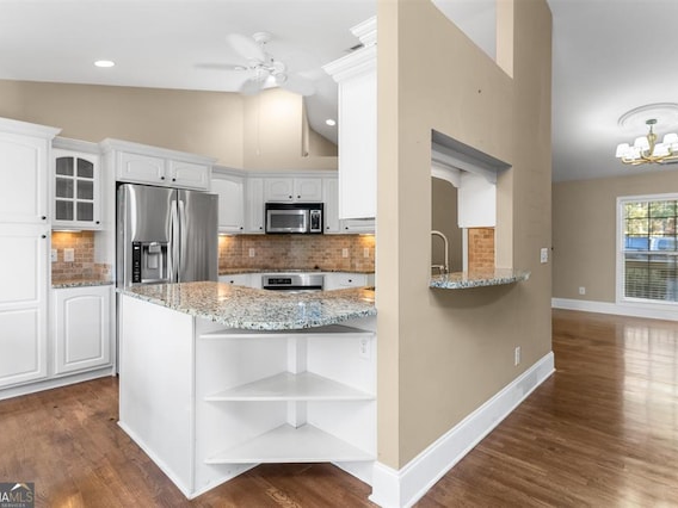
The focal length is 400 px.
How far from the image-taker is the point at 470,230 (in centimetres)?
447

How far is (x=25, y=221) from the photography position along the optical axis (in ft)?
10.2

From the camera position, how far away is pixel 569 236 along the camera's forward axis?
698 centimetres

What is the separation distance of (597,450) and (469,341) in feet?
3.15

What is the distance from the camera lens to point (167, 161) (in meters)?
4.07

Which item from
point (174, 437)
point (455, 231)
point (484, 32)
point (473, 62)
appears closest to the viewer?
point (174, 437)

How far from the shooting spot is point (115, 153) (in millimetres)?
3655

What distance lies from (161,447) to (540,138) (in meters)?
3.60

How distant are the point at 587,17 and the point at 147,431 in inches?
184

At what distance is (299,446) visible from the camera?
204cm

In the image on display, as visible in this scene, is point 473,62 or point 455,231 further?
point 455,231

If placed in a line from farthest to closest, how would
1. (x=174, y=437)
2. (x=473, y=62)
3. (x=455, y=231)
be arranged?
(x=455, y=231)
(x=473, y=62)
(x=174, y=437)

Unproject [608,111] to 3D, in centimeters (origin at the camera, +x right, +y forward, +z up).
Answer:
(326, 479, 173)

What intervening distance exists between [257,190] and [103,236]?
1.92 meters

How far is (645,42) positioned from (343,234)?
3666 millimetres

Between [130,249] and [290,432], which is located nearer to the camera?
[290,432]

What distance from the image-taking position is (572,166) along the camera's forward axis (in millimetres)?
6362

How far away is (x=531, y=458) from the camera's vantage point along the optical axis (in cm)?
223

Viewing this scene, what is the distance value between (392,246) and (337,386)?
2.63ft

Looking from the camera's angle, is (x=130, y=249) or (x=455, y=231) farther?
(x=455, y=231)

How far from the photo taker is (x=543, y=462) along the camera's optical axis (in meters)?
2.19

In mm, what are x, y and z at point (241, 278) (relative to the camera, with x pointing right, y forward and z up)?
(-1185, 4828, -298)

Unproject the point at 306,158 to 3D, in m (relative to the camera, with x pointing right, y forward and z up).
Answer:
(-0.46, 5.58, 1.36)
